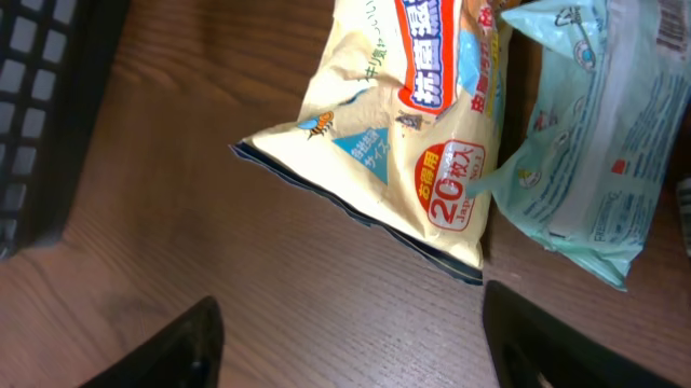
Prompt: I want to know the distance between the gripper fingertips and the packet at x=574, y=188. Use inches. Number only.
Response: 3.9

Prompt: Figure out the three-component gripper-frame offset to the barcode at x=667, y=42. Use inches. Number only. Count left and up and forward as positive.
Response: -4.7, 2.7, 2.7

